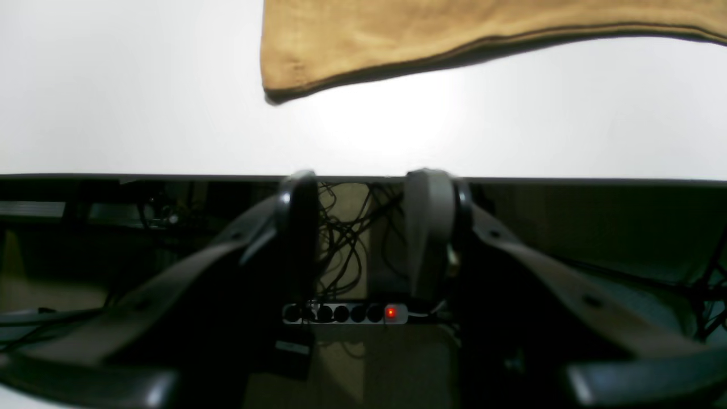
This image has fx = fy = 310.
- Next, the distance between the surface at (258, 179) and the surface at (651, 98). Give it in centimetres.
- 18.1 centimetres
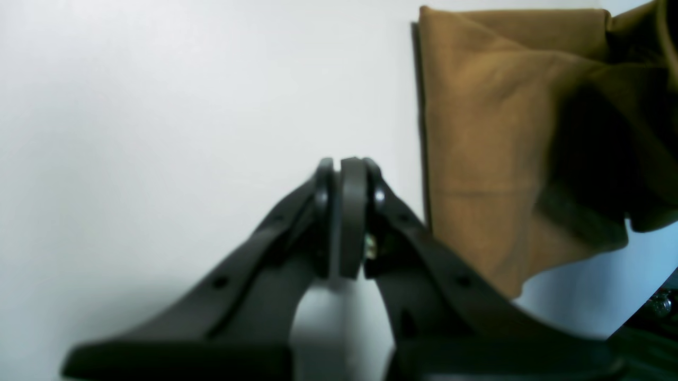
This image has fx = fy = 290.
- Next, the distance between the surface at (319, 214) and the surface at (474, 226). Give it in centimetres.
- 10.4 centimetres
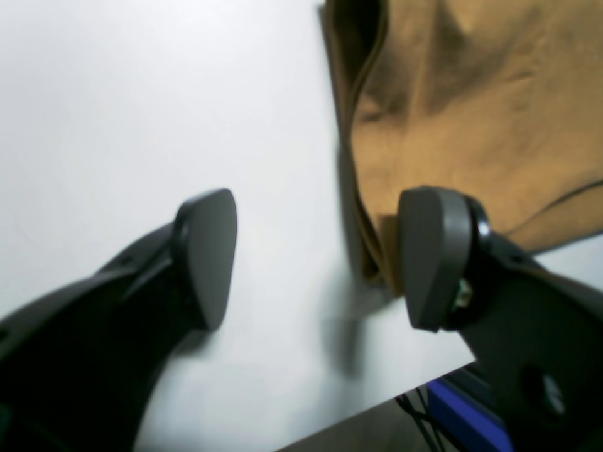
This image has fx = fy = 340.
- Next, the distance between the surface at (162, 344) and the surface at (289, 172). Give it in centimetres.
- 6.9 centimetres
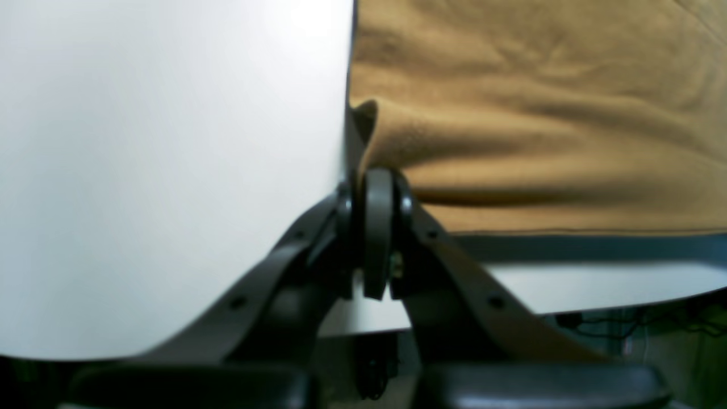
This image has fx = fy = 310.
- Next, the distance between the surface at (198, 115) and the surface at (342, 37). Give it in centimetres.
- 7.1 centimetres
